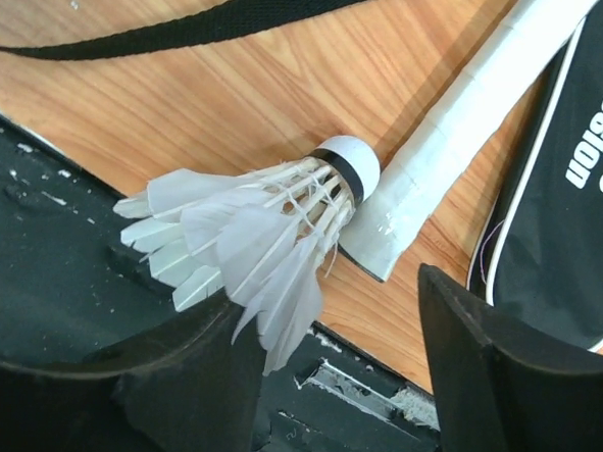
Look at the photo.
Seen from the camera, which is farther off, the surface at (595, 174) or the surface at (181, 300)?
a) the surface at (181, 300)
b) the surface at (595, 174)
b
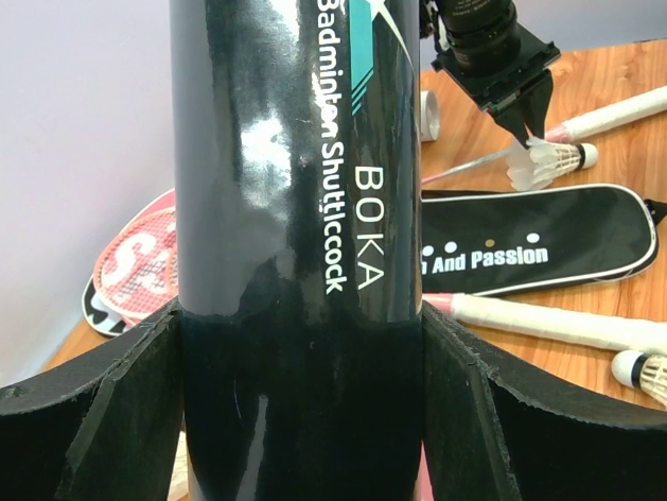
Seen from the camera, which is farther off, the surface at (306, 184) or the surface at (83, 458)?
a) the surface at (306, 184)
b) the surface at (83, 458)
a
